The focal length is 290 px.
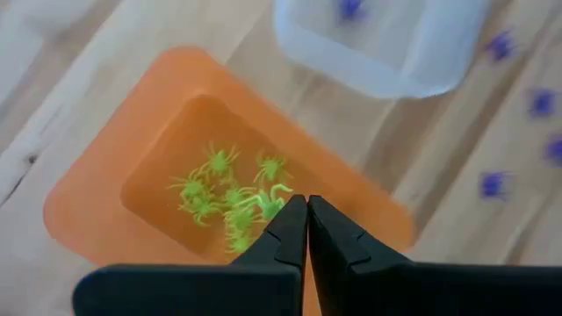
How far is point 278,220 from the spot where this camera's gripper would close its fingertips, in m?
0.031

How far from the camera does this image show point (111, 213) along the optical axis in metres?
0.209

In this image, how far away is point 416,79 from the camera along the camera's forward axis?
249 millimetres

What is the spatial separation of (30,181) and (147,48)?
0.416ft

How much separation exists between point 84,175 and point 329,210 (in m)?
0.198

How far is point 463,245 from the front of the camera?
26.0cm

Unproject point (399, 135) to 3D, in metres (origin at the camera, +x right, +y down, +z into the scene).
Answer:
(0.102, -0.022, 0.248)

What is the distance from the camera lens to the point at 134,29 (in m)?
0.211

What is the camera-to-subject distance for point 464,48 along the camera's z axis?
0.844 ft

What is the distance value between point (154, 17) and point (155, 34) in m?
0.013

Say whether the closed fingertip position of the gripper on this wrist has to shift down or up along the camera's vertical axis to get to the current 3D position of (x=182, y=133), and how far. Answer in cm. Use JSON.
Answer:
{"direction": "up", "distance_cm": 3.9}

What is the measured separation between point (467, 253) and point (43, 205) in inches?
13.85

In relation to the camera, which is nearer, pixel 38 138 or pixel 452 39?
pixel 38 138

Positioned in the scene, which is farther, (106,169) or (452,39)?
(452,39)

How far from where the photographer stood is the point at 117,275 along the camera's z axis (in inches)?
1.36

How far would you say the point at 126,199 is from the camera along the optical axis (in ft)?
0.689

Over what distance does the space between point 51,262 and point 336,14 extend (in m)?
0.291

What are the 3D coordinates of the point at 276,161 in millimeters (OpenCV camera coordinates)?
(-5, 1, 229)

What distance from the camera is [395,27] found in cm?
24.5

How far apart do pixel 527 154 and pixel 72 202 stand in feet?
1.296

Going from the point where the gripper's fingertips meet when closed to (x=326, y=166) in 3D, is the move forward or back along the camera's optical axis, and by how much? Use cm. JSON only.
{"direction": "forward", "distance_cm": 12.8}

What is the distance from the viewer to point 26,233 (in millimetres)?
201

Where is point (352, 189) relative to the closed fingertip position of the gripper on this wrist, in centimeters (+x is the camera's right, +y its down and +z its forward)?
(4.9, 0.5, 13.2)

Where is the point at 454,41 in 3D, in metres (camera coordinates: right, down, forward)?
(0.156, -0.108, 0.255)

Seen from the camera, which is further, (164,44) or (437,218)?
(437,218)
